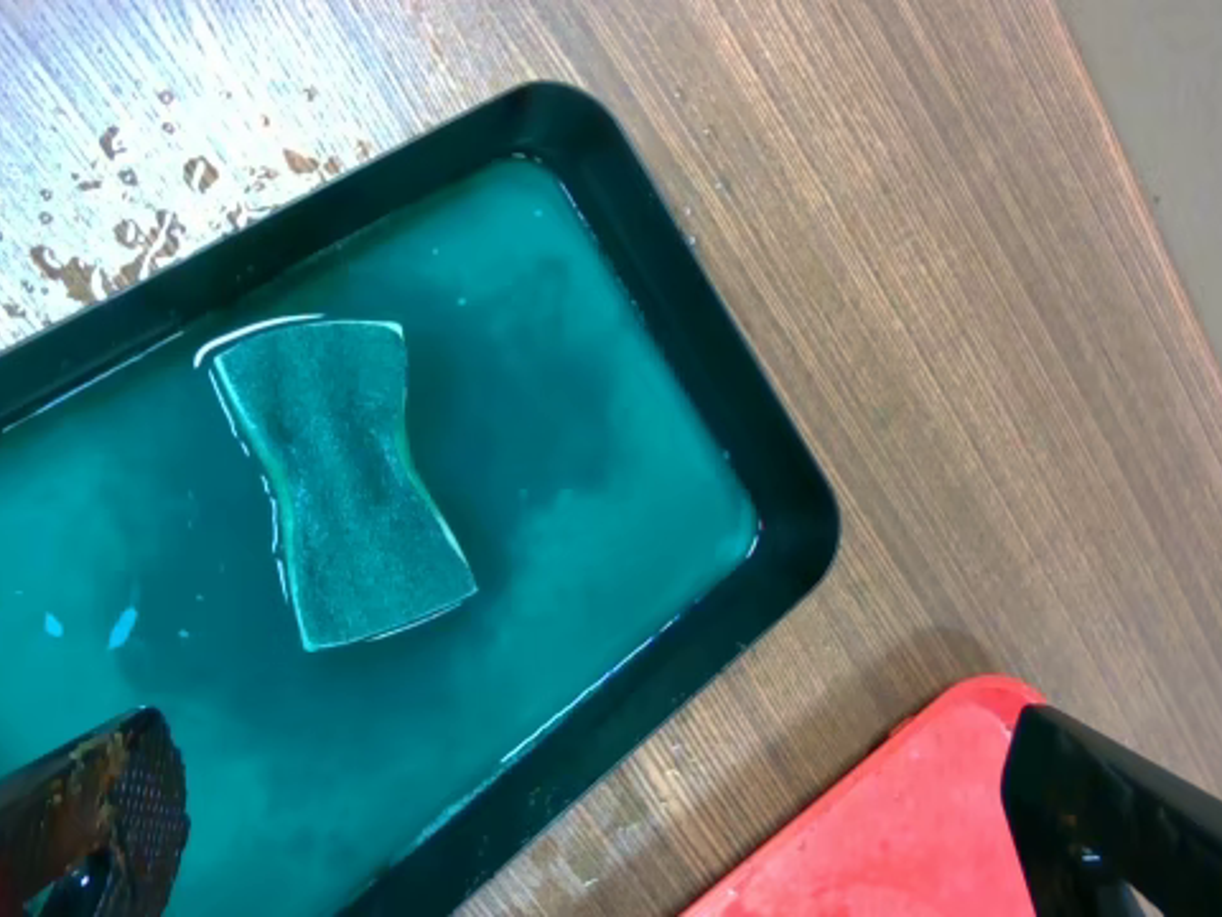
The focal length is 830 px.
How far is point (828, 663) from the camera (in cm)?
32.9
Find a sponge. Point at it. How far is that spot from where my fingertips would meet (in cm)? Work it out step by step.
Where the fingertips would meet: at (588, 753), depth ≈ 9.5 cm
Sponge: at (306, 378), depth ≈ 23.2 cm
Ahead = object depth − fingertip depth = 23.2 − 9.5 = 13.7 cm
Right of the fingertips ≈ -8.0 cm
Down from the fingertips ≈ -5.7 cm
Total distance = √(ahead² + right² + down²) = √(13.7² + (-8.0)² + (-5.7)²) = 16.9 cm
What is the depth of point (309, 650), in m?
0.25
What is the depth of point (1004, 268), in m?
0.38
